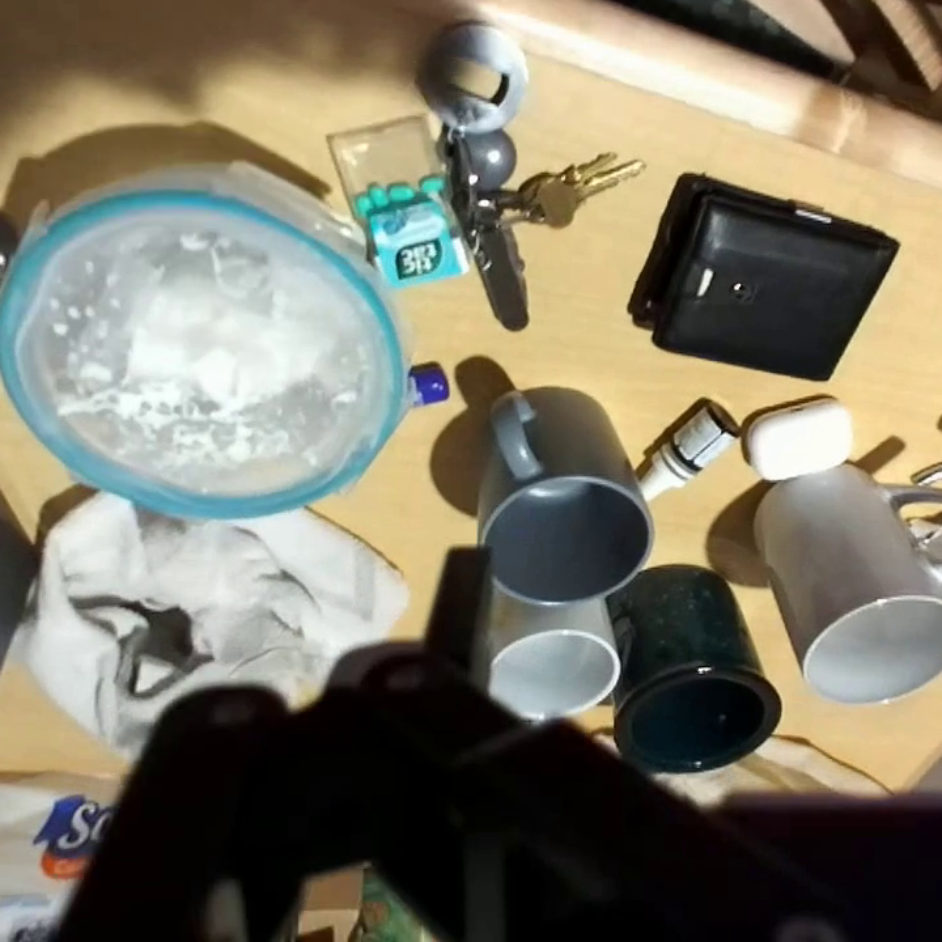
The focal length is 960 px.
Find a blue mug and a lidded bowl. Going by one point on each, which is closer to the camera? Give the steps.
Blue mug: pixel (697, 667), depth ≈ 56.2 cm
Lidded bowl: pixel (199, 353), depth ≈ 39.6 cm
Compare the depths: 39.6 < 56.2
Closer to the camera: lidded bowl
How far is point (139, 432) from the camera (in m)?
0.41
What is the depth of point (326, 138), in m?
0.42
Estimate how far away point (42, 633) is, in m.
0.51
